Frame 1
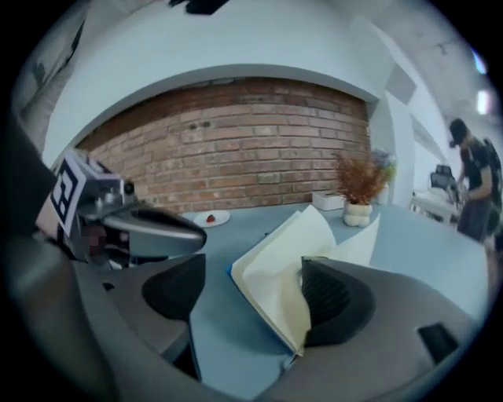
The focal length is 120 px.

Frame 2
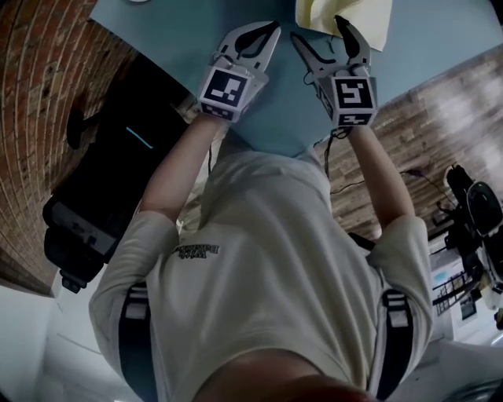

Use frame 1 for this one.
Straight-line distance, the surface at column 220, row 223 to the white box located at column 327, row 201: 47.4 cm.
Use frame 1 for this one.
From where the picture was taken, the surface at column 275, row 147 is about 54.8 cm away.
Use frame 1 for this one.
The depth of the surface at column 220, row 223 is 44.1 cm.
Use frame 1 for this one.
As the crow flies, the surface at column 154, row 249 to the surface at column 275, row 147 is 59.0 cm.
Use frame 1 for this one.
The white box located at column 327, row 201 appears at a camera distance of 48.2 cm.
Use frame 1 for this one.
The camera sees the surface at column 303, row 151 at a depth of 56.2 cm.
